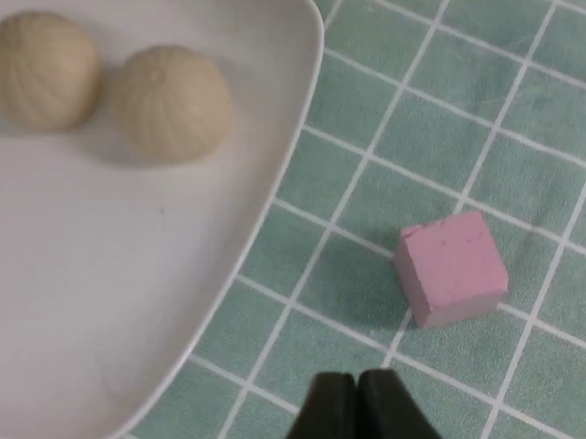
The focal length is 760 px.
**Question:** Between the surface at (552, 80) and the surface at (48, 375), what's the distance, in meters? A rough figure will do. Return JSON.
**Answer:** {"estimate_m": 0.27}

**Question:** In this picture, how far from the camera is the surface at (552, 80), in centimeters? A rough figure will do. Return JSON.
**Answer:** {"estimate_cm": 36}

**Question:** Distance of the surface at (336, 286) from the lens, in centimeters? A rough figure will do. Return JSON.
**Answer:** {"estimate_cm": 33}

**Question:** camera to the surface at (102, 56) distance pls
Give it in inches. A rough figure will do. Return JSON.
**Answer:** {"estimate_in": 15}

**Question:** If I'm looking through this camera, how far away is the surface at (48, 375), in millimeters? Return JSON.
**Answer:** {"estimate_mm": 323}

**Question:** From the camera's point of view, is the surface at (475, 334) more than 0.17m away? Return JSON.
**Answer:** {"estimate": true}

